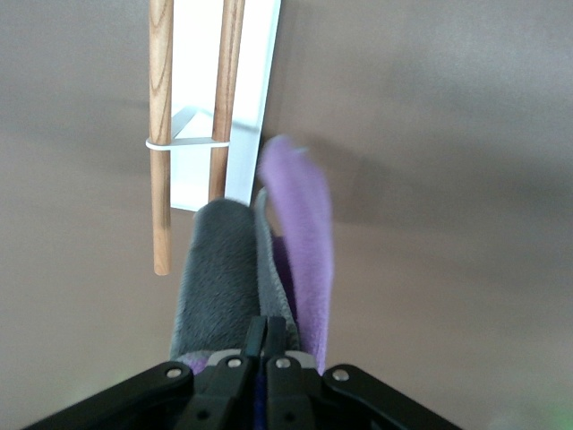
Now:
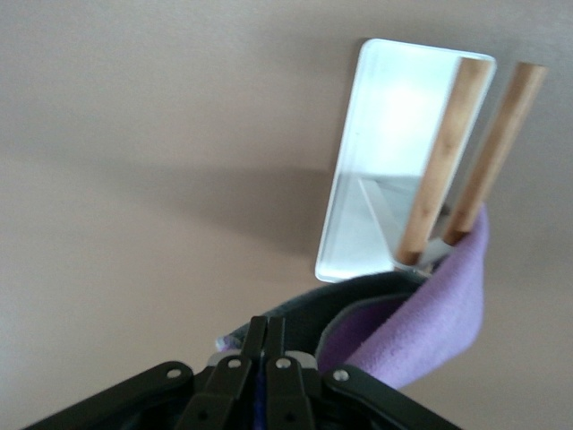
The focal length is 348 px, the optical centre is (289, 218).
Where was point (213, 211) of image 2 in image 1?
[60, 133]
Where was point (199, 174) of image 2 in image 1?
[41, 94]
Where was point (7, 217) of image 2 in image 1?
out of view
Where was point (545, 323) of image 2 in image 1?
[382, 260]
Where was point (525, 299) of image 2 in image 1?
[360, 234]
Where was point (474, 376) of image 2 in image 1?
[330, 314]
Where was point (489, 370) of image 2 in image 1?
[342, 308]
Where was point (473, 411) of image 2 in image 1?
[336, 352]
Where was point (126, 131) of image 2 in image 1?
out of view
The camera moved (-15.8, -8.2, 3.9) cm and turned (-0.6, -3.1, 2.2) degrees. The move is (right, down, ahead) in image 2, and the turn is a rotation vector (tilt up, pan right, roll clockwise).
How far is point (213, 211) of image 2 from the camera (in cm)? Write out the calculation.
Match in image 1: (60, 133)
Lens distortion: small
Corrected for the turn = (60, 133) rotated by (0.6, 3.1, -2.2) degrees = (83, 140)
Disparity in x = 83 - 213 = -130 px
Pixels from centre = 83 - 289 = -206 px
Depth = (focal length × move right - pixels from centre × move ahead) / disparity = (348 × (-15.8) - (-206) × 3.9) / (-130) = (-5498.4 - (-803.4)) / (-130) = -4695 / (-130) = 36.1 cm
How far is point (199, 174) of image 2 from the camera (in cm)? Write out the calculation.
Match in image 1: (41, 94)
Lens distortion: small
Corrected for the turn = (41, 94) rotated by (0.6, 3.1, -2.2) degrees = (63, 103)
Disparity in x = 63 - 199 = -136 px
Pixels from centre = 63 - 289 = -226 px
Depth = (focal length × move right - pixels from centre × move ahead) / disparity = (348 × (-15.8) - (-226) × 3.9) / (-136) = (-5498.4 - (-881.4)) / (-136) = -4617 / (-136) = 33.9 cm
